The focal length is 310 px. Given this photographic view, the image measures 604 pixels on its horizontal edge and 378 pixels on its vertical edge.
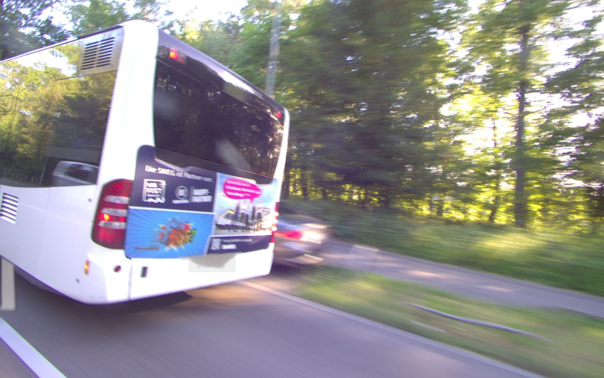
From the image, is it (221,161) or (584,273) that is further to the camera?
(584,273)

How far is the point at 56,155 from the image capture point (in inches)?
136

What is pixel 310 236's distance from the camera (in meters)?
6.05

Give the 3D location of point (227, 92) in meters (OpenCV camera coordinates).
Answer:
(-0.67, -0.89, 2.76)

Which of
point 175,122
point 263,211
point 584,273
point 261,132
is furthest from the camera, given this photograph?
point 584,273

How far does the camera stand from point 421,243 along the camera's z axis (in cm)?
943

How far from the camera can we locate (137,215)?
2.34 meters

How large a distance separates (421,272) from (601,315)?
3.13m

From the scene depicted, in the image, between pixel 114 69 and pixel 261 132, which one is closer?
pixel 114 69

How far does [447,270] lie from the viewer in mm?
7708

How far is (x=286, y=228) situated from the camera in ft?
12.8

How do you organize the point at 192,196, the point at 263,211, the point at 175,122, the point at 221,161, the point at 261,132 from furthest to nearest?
1. the point at 263,211
2. the point at 261,132
3. the point at 221,161
4. the point at 192,196
5. the point at 175,122

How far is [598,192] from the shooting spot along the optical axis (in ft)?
46.6

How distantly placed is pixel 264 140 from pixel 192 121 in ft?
3.14

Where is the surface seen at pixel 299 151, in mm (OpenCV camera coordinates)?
(-52, -561, 3954)

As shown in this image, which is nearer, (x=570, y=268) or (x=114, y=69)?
(x=114, y=69)

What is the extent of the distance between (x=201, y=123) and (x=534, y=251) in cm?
914

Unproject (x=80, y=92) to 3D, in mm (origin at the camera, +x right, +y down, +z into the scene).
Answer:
(-2123, -963, 2961)

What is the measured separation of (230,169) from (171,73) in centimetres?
91

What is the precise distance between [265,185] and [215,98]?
105cm

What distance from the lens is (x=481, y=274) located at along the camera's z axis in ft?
25.2

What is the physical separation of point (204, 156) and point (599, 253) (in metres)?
11.3

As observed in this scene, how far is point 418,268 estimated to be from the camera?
25.1 feet
